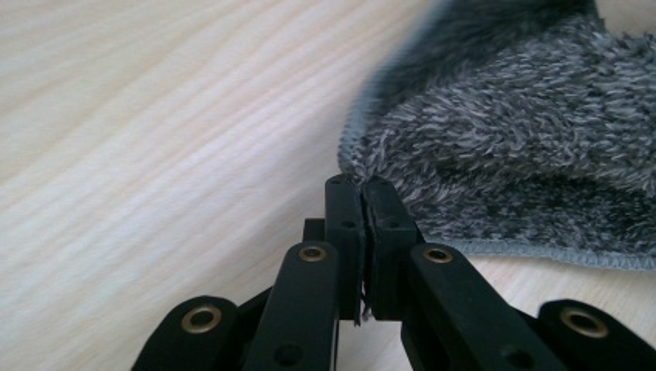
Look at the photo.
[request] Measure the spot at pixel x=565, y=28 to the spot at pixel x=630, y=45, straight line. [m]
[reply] Approximately 0.030 meters.
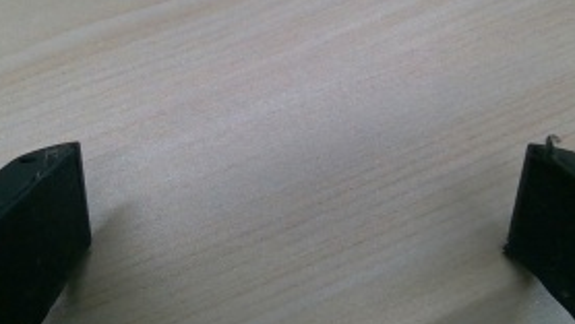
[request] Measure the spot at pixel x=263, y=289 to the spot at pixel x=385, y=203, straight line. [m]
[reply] Approximately 0.034 meters.
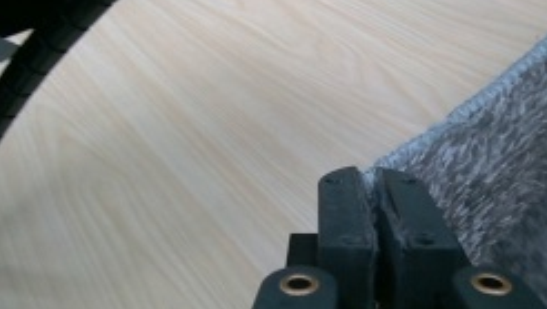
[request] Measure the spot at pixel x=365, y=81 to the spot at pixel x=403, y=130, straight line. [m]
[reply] Approximately 0.053 meters.
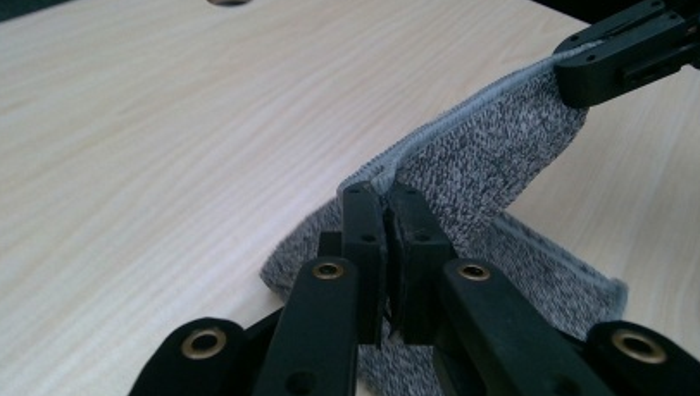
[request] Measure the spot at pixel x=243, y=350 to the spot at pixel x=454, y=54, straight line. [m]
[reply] Approximately 0.351 meters.
